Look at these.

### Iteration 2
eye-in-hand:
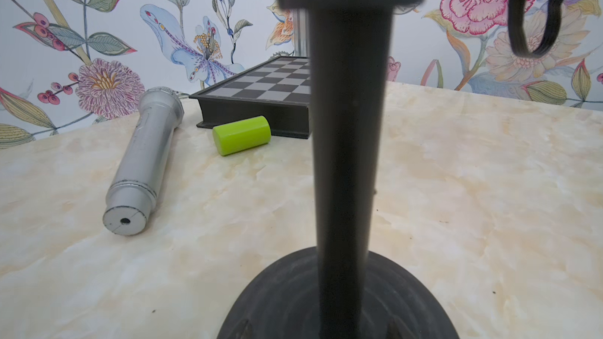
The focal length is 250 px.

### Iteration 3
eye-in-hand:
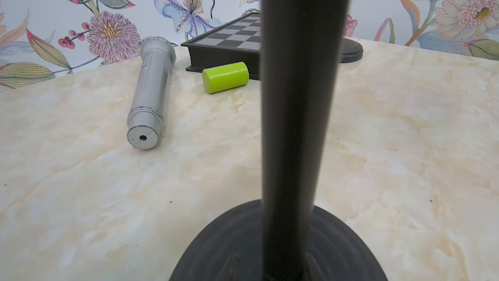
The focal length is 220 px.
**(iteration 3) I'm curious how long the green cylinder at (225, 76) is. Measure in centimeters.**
6.3 centimeters

